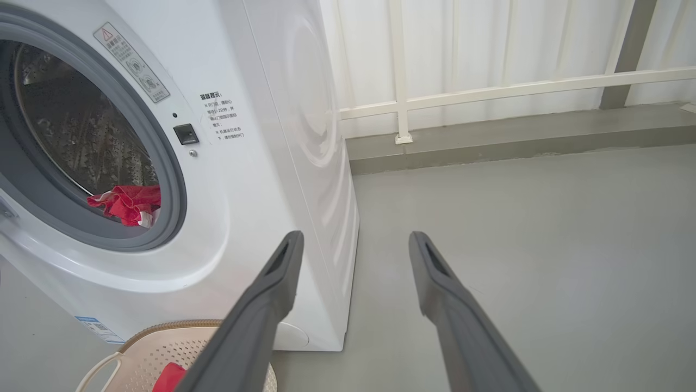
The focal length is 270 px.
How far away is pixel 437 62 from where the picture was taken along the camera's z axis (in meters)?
1.03

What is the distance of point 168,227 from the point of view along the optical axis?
1.280 ft

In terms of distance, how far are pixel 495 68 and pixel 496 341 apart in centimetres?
121.0

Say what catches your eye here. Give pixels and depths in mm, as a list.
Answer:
- white railing (489, 90): 1017 mm

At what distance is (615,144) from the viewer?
0.92 m

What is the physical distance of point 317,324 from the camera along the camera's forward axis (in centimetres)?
47.2

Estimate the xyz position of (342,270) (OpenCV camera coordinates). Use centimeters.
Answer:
(-1.1, 16.5, 56.9)

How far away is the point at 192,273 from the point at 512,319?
23.63 inches

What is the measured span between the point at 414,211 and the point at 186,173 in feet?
2.21

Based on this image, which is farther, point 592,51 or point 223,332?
point 592,51

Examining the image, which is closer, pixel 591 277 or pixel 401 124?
pixel 591 277

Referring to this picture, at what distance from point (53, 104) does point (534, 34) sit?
4.643ft

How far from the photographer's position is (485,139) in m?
1.03

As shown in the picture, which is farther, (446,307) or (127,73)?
(127,73)

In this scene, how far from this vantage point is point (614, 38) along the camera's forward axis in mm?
913

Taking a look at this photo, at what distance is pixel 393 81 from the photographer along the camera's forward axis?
106.0 cm

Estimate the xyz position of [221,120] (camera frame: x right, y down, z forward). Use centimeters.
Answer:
(-13.0, -7.5, 27.2)

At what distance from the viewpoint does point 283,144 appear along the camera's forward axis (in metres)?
0.32
